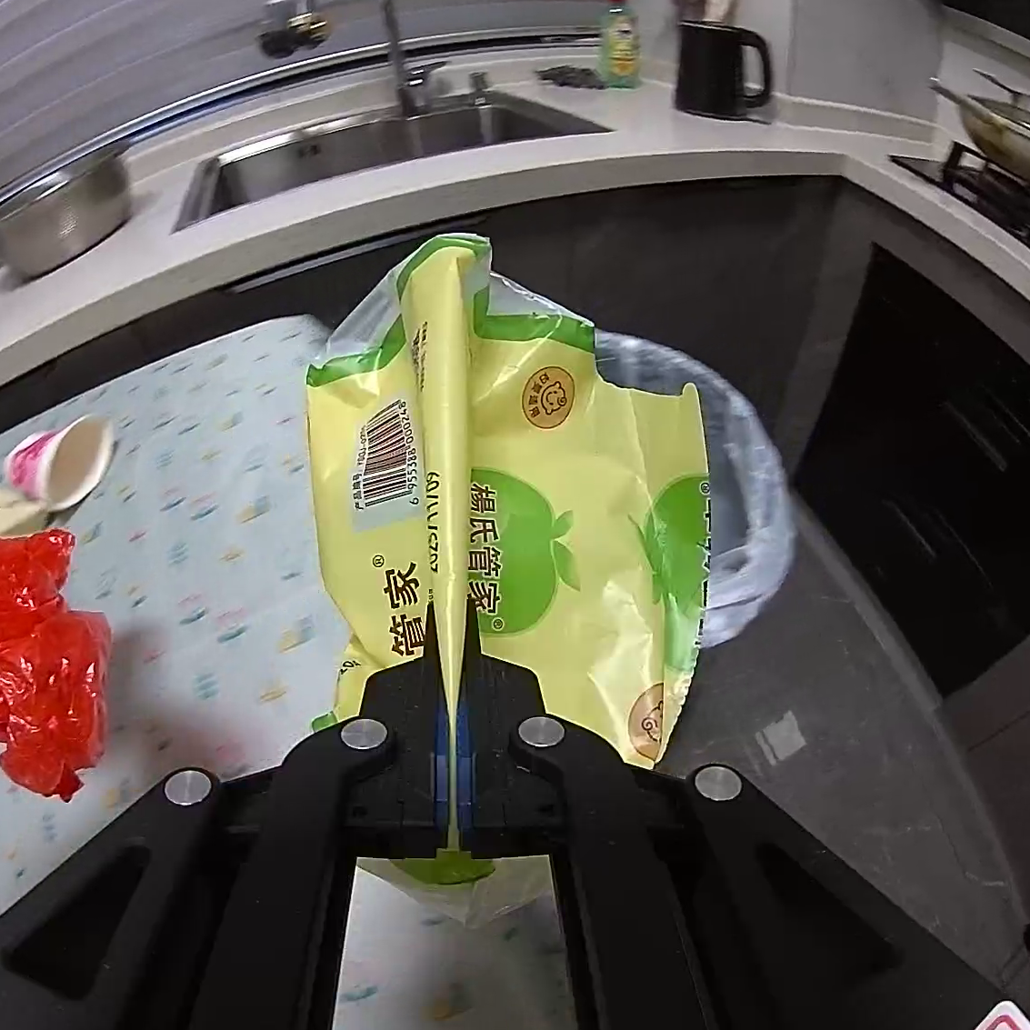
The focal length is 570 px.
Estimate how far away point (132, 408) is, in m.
0.44
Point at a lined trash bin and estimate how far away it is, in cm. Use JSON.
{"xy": [749, 491], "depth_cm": 31.6}
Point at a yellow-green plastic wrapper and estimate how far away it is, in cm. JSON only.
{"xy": [540, 508], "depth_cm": 14.2}
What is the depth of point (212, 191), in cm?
70.2
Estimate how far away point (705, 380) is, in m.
0.36
